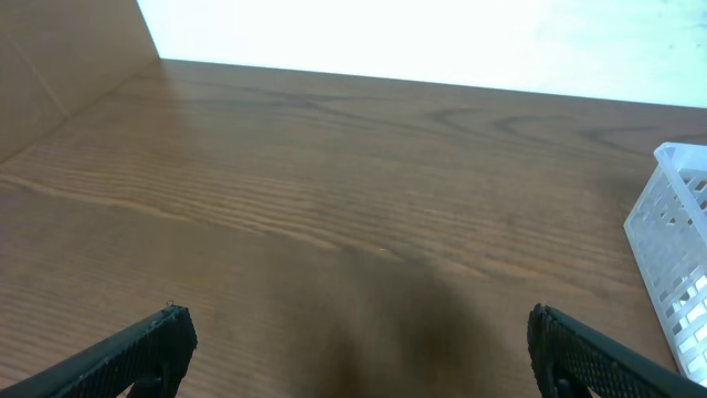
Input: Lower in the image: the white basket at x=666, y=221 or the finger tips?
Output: The finger tips
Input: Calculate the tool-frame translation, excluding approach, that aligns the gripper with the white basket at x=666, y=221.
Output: Right 24.8 cm and down 6.8 cm
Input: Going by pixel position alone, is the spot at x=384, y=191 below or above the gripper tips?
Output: Above
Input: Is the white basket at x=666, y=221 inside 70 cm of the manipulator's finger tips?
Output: Yep
